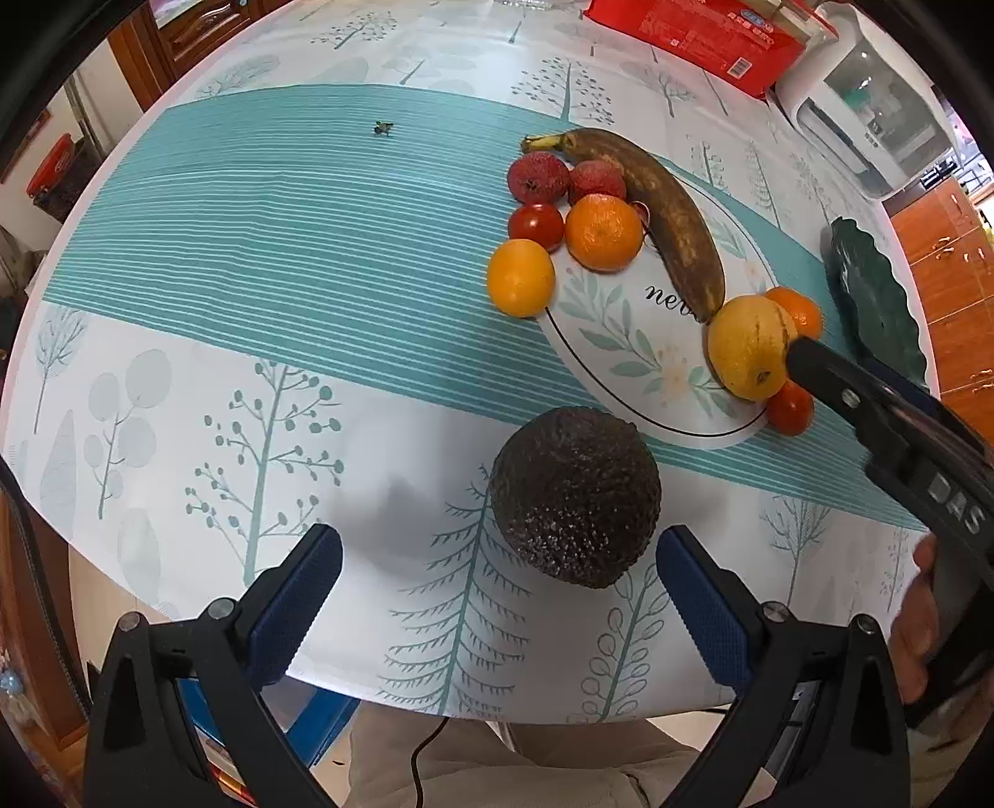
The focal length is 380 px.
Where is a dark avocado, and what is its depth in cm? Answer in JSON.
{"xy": [574, 481], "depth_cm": 11.2}
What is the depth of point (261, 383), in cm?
15.4
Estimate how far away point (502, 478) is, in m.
0.12
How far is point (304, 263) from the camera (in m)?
0.17
